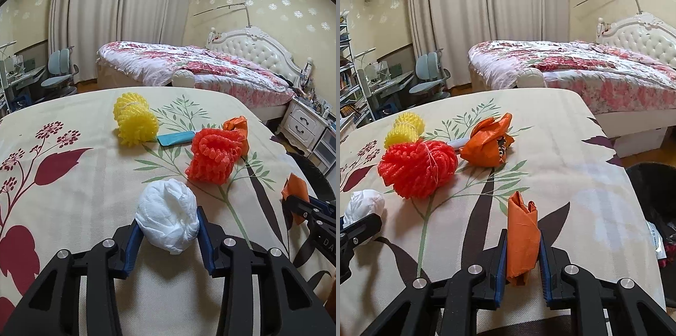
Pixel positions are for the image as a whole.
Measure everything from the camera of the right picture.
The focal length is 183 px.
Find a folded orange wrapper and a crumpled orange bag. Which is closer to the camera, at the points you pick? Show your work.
Folded orange wrapper: pixel (522, 236), depth ≈ 10.1 cm
Crumpled orange bag: pixel (488, 141), depth ≈ 17.3 cm
Comparison: 10.1 < 17.3
Closer: folded orange wrapper
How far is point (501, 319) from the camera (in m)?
0.10
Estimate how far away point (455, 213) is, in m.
0.15
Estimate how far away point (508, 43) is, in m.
1.49
